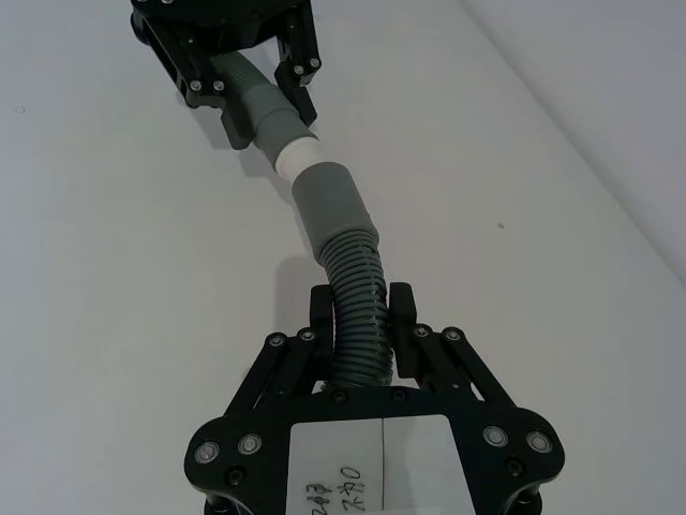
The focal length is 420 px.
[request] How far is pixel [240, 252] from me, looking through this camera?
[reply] 10 inches.
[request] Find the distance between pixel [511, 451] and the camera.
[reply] 4 inches.
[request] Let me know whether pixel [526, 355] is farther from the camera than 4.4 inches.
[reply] Yes.
